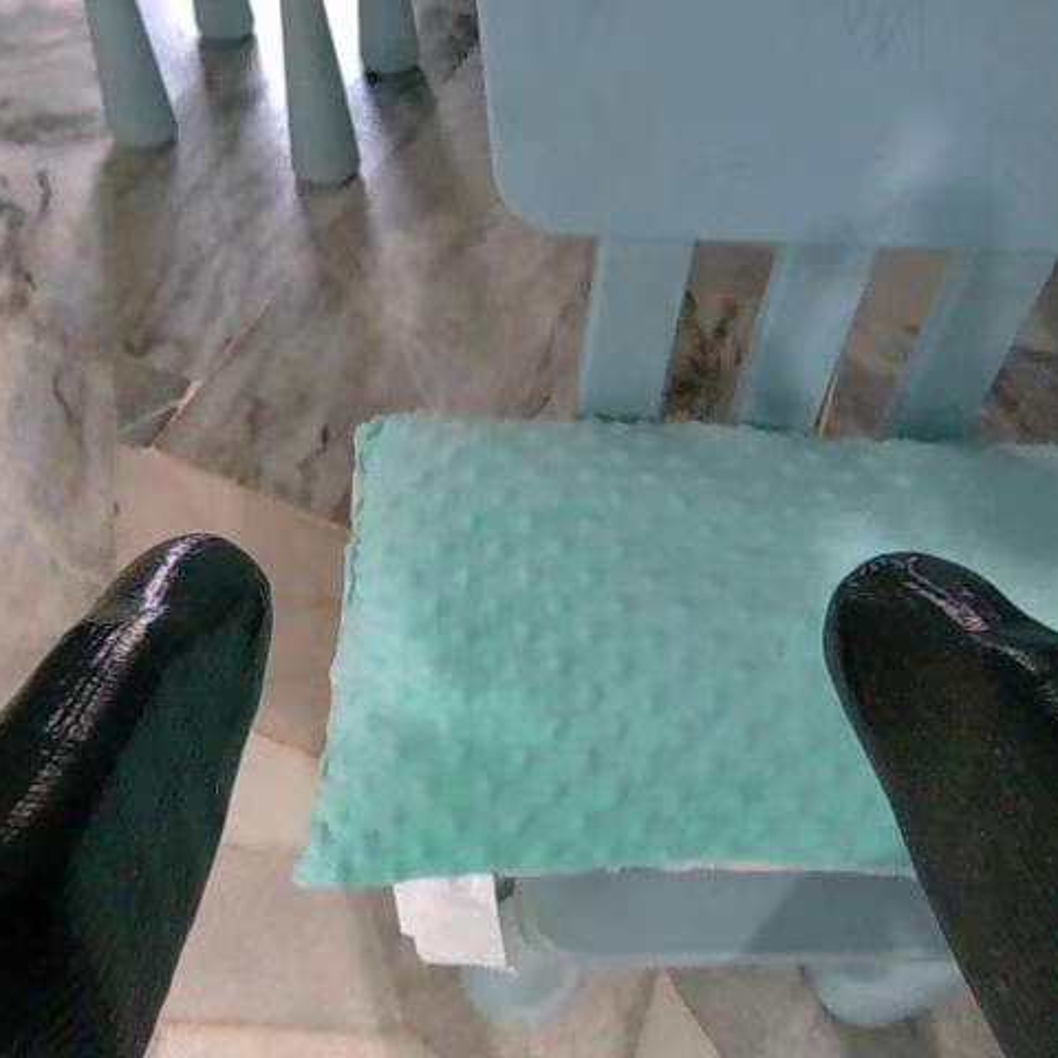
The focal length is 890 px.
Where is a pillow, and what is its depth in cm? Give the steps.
Pixel: (730, 660)
Edge pixels: (745, 428), (745, 865)
Size in pixels = 865 - 428 = 437 px
Physical size ≈ 21.6 cm
Distance = focal length × physical size / size in pixels = 890 × 21.6 / 437 = 44.0 cm
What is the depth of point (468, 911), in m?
0.41
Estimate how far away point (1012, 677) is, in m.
0.07
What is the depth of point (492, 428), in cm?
47.1
